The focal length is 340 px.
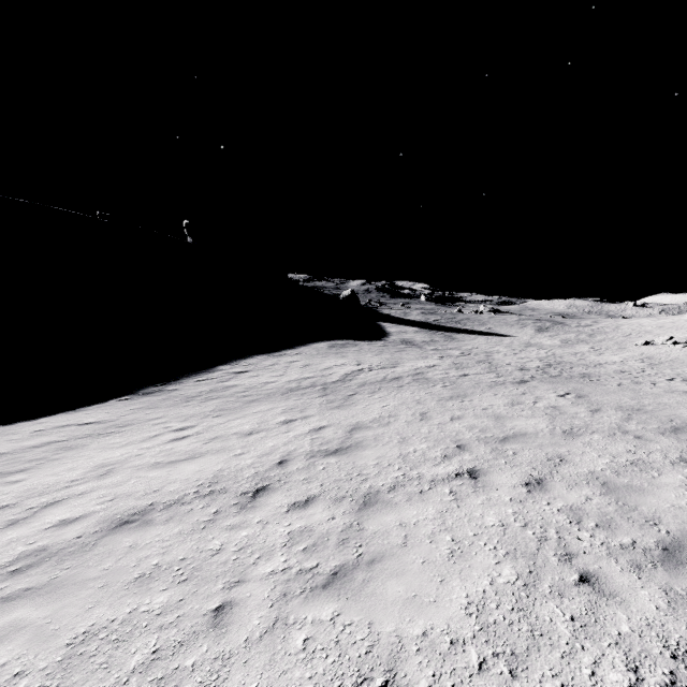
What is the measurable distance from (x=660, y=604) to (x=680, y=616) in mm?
157

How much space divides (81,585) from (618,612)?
6311 mm

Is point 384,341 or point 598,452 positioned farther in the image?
point 384,341

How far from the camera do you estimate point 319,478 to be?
707 centimetres

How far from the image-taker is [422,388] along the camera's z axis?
1441 cm

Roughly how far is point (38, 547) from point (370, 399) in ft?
31.9

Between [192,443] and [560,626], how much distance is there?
9.09 m

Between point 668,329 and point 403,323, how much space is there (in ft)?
94.5

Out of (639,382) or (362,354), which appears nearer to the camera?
(639,382)

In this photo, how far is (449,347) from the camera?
3189 centimetres

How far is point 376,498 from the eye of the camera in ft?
20.0

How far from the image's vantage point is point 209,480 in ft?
24.2

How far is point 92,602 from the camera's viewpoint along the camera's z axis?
4.17 metres

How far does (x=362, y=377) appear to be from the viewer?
1742cm

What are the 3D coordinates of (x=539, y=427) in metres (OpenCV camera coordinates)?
(5.15, 2.21, 9.02)

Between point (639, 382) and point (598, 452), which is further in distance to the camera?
point (639, 382)

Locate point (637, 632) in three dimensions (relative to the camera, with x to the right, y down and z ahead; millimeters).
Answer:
(2754, 2714, 3223)

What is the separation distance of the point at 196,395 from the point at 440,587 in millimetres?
14166

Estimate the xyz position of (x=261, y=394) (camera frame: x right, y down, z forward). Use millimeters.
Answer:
(-3636, 2258, 15211)

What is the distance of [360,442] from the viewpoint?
8828 millimetres

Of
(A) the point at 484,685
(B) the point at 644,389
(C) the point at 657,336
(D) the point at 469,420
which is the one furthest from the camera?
(C) the point at 657,336

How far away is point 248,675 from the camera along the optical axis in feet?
10.2

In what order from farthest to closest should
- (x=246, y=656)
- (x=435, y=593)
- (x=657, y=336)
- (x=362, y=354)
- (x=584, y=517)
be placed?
(x=657, y=336)
(x=362, y=354)
(x=584, y=517)
(x=435, y=593)
(x=246, y=656)
